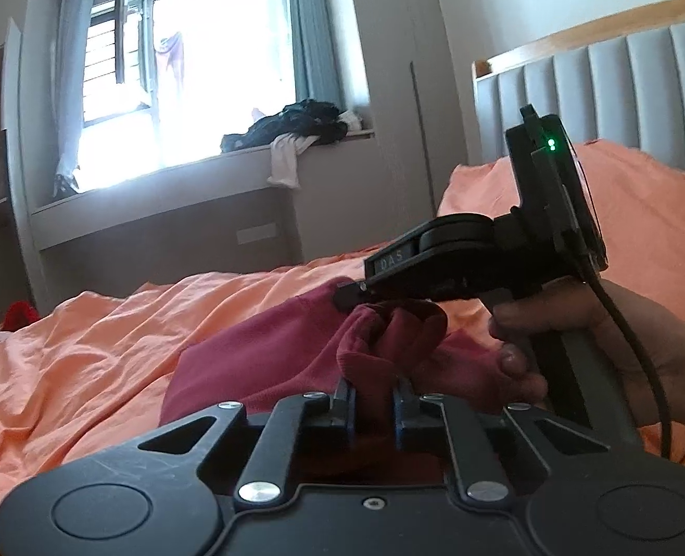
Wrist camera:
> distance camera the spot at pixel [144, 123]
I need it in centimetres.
Looks like 218.5 cm.
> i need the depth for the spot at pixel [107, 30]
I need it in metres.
1.927 m from the camera.
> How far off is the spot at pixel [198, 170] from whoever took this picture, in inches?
Estimated at 68.1 in.
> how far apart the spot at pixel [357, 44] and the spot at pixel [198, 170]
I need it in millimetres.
It's about 1068 mm.
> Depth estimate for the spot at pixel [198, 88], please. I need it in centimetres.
The camera is 236.2 cm from the spot at pixel [198, 88].
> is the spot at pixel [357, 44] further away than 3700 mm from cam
no
